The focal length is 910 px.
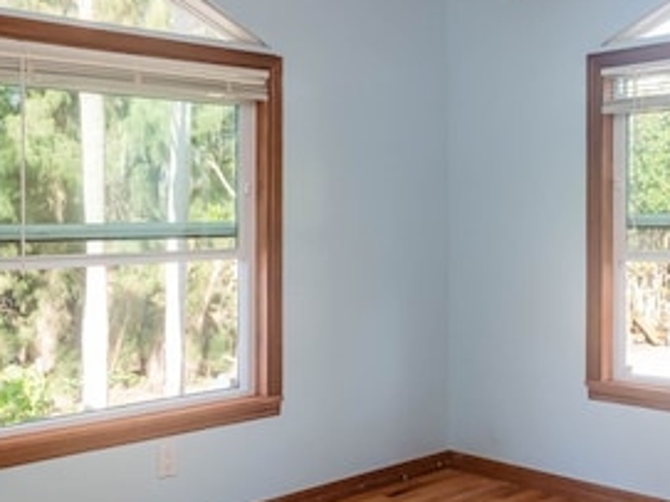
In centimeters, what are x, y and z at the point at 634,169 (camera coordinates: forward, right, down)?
(390, 131, -36)

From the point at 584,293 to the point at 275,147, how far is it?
150 cm

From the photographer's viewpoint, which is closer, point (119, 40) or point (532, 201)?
point (119, 40)

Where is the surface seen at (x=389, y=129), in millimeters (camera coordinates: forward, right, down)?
(4276, 261, -577)

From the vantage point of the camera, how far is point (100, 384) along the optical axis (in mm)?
3494

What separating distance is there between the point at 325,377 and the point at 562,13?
1955 mm

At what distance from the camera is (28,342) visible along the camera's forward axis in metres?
3.30

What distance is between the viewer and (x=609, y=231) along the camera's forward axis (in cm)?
394

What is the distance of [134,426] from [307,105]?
1507 millimetres

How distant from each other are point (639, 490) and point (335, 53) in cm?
230

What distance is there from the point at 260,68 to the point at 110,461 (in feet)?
5.39

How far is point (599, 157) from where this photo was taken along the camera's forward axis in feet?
12.8

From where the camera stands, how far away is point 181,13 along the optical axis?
3599mm

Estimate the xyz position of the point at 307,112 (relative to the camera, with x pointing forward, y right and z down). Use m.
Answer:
(3.96, -0.12, -0.61)

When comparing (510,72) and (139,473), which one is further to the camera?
(510,72)

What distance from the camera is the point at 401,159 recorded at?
4340mm

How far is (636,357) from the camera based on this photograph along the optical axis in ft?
12.9

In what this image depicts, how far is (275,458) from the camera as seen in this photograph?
391 centimetres

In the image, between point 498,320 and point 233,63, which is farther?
point 498,320

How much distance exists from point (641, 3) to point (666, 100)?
428 millimetres

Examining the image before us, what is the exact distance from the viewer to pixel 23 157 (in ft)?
10.6
